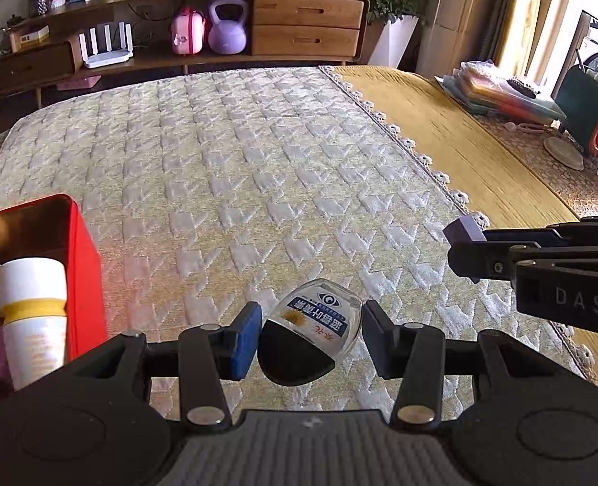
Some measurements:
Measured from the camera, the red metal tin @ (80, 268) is 19.8 centimetres away.
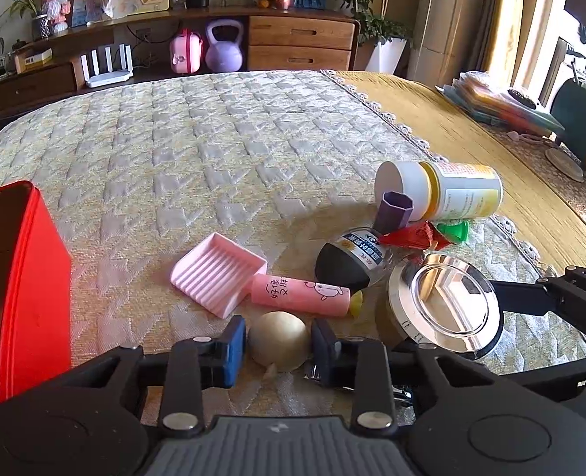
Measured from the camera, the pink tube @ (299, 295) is 17.2 centimetres away.
